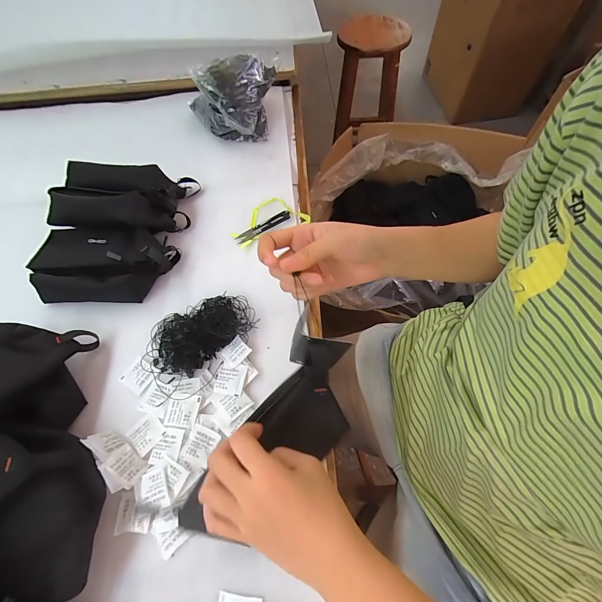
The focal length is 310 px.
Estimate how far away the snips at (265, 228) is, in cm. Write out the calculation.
Edges: (238, 241), (290, 212)
True span ≈ 10.2 cm
Span in pixels = √((290 − 238)² + (241 − 212)²) = 60 px
Depth = focal length × true span ÷ span in pixels = 310 × 10.2 ÷ 60 = 52.7 cm
